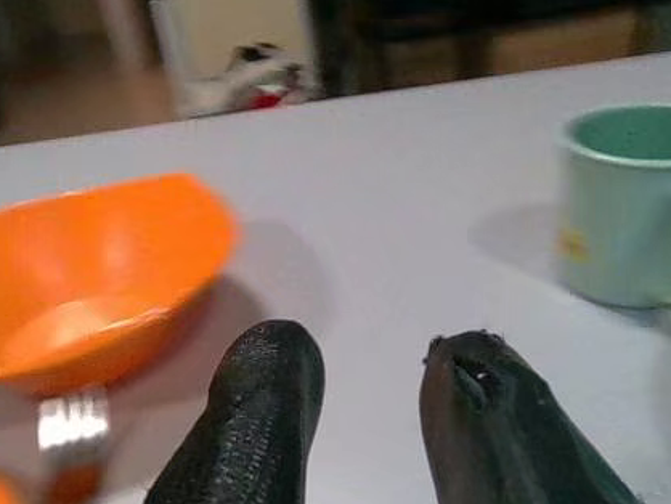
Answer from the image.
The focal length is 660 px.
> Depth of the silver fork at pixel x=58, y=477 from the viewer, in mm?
The silver fork at pixel x=58, y=477 sits about 261 millimeters away.
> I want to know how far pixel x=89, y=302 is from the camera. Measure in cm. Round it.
Roughly 37 centimeters from the viewpoint.
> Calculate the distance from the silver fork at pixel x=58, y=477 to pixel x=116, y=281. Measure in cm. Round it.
Estimated: 14 centimeters.
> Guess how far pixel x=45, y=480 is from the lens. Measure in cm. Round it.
I'd estimate 26 centimeters.
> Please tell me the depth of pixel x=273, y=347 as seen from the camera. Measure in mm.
Roughly 81 millimeters.
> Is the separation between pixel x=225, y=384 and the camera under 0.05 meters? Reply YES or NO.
NO.
